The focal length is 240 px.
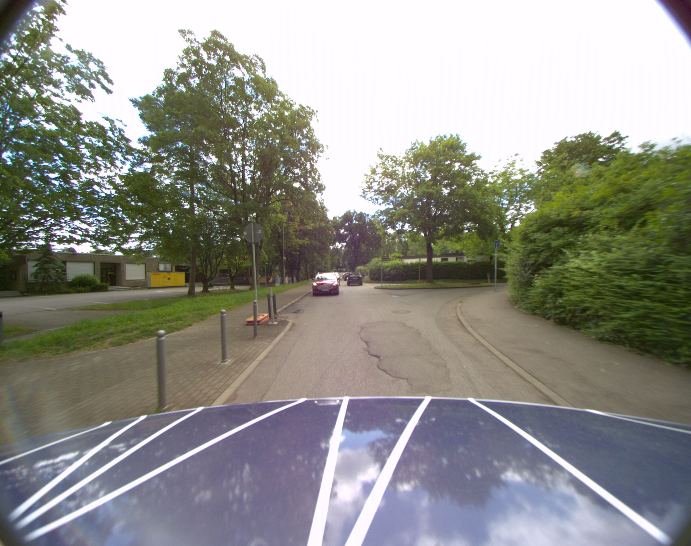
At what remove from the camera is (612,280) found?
437cm

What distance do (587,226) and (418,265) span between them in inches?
1029

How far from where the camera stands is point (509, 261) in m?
9.87

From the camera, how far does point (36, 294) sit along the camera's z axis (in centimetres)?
2302

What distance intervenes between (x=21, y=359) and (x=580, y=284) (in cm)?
1201

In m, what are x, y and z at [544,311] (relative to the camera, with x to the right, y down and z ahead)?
(5.27, 0.95, 6.47)

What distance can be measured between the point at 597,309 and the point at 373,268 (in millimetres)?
32051

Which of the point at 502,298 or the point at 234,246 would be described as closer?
the point at 502,298

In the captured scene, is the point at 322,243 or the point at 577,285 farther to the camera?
the point at 322,243

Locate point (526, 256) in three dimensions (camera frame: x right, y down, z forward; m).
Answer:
(5.30, -0.56, 7.17)

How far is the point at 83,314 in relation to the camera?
13751 mm

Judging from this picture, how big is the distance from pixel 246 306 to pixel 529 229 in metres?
11.4

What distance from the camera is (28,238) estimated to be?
11811mm

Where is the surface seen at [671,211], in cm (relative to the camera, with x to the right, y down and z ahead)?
(465, -92, 347)

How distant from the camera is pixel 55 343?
19.3 ft

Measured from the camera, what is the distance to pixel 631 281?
3.93 meters

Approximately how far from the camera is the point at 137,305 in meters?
17.2

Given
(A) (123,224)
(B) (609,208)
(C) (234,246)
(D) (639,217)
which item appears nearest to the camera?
(D) (639,217)

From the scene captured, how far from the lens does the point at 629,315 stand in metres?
3.93

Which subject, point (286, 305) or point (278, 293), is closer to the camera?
point (286, 305)

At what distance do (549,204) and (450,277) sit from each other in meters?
22.8

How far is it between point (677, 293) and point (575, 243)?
11.0ft

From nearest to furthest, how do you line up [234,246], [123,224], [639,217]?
[639,217] < [123,224] < [234,246]
